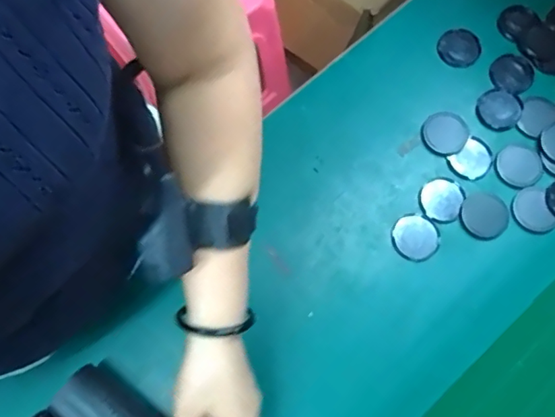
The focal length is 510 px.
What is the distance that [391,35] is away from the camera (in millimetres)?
619

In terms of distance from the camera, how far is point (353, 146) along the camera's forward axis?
0.584 meters

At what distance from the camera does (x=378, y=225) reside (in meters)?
0.557

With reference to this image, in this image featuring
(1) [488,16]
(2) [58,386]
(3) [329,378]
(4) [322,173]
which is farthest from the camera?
(1) [488,16]

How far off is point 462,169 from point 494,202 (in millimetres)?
51

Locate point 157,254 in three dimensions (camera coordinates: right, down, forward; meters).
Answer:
(-0.080, 0.031, 0.337)

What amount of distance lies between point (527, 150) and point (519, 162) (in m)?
0.019

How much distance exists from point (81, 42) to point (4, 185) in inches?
2.57

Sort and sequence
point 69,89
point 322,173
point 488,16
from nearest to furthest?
point 69,89 → point 322,173 → point 488,16

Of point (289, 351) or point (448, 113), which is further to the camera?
point (448, 113)

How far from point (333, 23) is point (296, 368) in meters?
0.799

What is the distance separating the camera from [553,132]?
585 mm

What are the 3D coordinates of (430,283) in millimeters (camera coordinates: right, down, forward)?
(163, 79, 543)

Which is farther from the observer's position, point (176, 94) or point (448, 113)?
point (448, 113)

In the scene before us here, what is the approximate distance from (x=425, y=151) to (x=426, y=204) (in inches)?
2.53

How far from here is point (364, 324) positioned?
527 millimetres

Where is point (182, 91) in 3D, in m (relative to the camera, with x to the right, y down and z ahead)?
(-0.063, -0.078, 0.338)

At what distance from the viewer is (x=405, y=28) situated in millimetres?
621

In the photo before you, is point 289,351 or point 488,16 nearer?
point 289,351

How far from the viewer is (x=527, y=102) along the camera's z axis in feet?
1.954

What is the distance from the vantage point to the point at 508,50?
0.618m

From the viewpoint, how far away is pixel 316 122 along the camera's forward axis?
0.589 m

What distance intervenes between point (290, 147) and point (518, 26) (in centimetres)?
32.4
